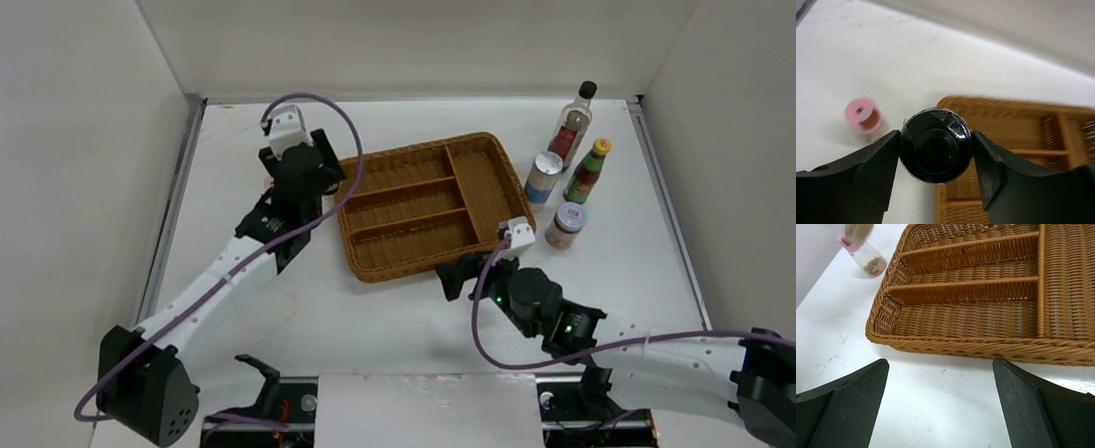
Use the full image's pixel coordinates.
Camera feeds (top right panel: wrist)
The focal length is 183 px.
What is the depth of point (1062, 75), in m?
0.521
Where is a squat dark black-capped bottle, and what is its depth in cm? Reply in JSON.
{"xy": [935, 145], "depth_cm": 13.3}
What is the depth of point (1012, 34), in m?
0.504
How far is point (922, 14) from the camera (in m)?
0.495
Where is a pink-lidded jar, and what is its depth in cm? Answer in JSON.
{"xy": [863, 115], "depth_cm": 25.8}
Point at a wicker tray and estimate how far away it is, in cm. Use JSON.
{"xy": [1020, 121], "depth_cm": 42.4}
